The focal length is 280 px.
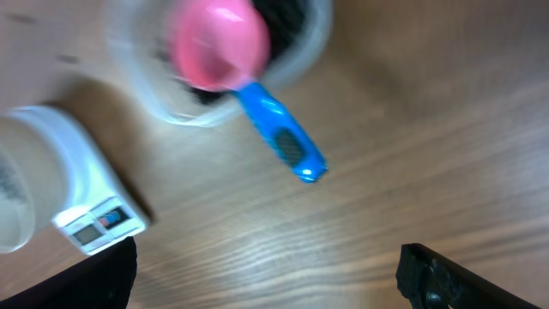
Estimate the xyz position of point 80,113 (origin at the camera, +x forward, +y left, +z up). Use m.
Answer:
(0.361, 0.250, 0.053)

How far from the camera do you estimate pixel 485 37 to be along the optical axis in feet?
0.680

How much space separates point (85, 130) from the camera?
367mm

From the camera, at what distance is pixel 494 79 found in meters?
0.214

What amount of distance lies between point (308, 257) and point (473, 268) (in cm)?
16.5

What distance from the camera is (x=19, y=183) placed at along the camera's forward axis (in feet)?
0.925

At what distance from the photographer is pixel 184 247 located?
15.22 inches

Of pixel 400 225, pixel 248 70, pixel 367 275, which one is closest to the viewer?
pixel 248 70

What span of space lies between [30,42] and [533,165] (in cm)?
55.1

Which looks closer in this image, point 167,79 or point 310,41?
point 310,41

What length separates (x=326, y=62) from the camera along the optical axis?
0.248 meters

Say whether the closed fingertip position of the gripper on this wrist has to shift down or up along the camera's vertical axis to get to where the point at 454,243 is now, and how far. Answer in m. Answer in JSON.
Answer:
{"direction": "down", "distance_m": 0.052}

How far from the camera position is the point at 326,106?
0.261 meters

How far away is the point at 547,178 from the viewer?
226 mm

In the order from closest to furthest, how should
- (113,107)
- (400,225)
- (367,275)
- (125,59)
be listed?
(125,59) < (400,225) < (367,275) < (113,107)

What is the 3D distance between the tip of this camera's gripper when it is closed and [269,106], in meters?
0.116

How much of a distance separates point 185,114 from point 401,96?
0.185 m

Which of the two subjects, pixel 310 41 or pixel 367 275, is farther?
pixel 367 275

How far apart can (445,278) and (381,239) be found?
23.3cm

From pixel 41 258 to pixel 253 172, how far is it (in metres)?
0.492

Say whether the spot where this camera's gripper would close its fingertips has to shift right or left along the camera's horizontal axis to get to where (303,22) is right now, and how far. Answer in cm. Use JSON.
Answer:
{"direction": "right", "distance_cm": 2.3}

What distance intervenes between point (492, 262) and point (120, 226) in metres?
0.439

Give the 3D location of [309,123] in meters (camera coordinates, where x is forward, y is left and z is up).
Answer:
(0.272, -0.037, 0.030)

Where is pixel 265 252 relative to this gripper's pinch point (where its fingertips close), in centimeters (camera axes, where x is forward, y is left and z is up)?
(25.0, 0.7, -8.8)

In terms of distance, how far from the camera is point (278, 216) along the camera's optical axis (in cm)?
32.0

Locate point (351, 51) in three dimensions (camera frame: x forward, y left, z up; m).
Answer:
(0.239, -0.069, 0.088)

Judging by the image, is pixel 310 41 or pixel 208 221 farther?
pixel 208 221
